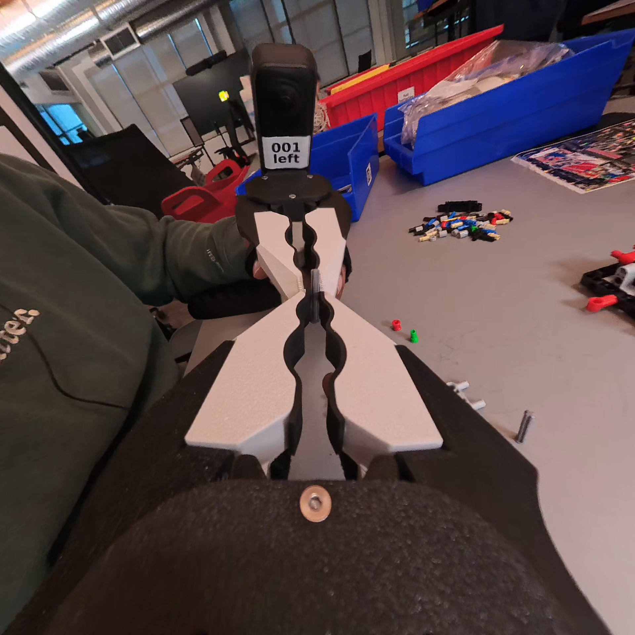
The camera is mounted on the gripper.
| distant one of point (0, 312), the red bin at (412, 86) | the red bin at (412, 86) |
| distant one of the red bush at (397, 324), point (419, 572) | the red bush at (397, 324) |
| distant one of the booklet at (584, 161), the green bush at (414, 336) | the booklet |
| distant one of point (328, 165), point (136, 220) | point (328, 165) |
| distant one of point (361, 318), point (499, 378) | point (499, 378) |
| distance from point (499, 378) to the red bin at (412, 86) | 30.0 inches |
